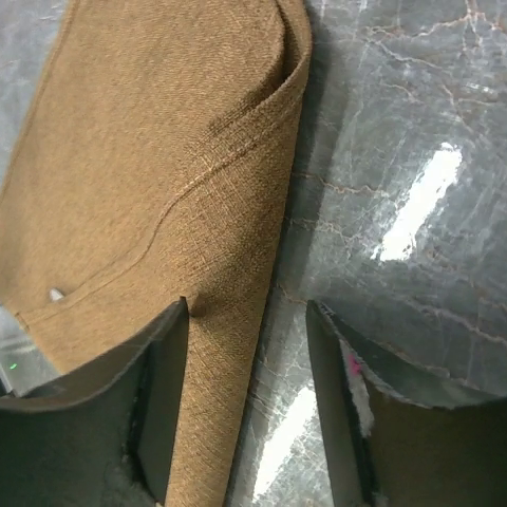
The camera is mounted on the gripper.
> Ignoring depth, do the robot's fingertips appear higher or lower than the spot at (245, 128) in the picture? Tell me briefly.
The robot's fingertips are lower in the picture.
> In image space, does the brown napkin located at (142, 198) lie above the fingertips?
Yes.
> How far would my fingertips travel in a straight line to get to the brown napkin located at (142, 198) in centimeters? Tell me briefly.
My estimate: 10.3 cm.
